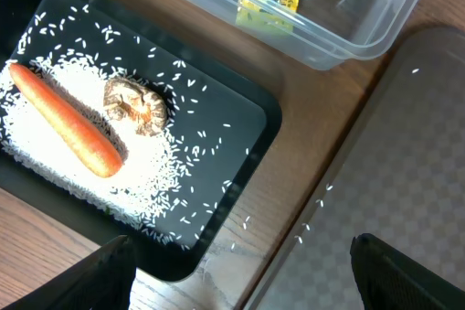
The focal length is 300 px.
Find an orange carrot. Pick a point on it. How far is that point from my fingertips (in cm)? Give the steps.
Where the fingertips would meet: pixel (241, 250), depth ≈ 9.5 cm
Orange carrot: pixel (90, 145), depth ≈ 26.1 cm
Forward = object depth - fingertip depth = 26.1 - 9.5 = 16.6 cm
Right of the fingertips ≈ -13.5 cm
Down from the fingertips ≈ -3.4 cm
Total distance = √(forward² + right² + down²) = √(16.6² + (-13.5)² + (-3.4)²) = 21.7 cm
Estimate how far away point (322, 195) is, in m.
0.291
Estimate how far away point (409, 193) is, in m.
0.291
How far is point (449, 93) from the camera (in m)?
0.288
